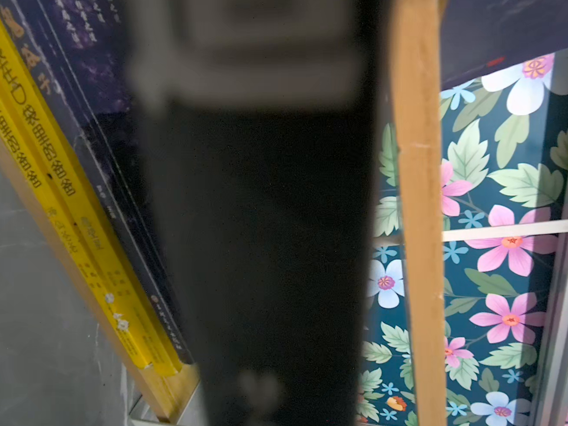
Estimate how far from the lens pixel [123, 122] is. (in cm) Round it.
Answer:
Somewhere near 13 cm.
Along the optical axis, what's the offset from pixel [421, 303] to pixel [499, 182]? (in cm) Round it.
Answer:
Around 24 cm deeper.
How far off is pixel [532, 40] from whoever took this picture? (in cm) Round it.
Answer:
I'd estimate 12 cm.
